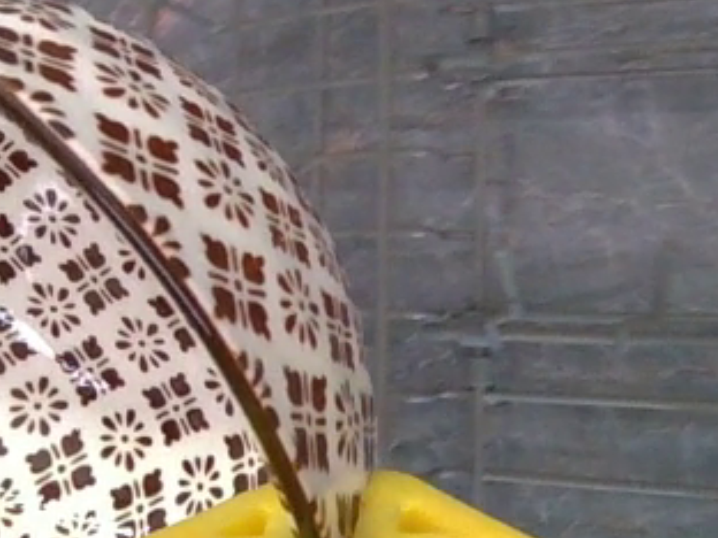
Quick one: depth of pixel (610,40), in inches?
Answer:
14.0 inches
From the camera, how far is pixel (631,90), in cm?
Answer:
35.3 centimeters
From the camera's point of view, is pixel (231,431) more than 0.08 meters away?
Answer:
yes
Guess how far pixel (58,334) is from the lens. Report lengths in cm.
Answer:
14.8 centimeters
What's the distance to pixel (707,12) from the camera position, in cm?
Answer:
34.5 centimeters
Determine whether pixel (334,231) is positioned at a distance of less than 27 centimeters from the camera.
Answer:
no
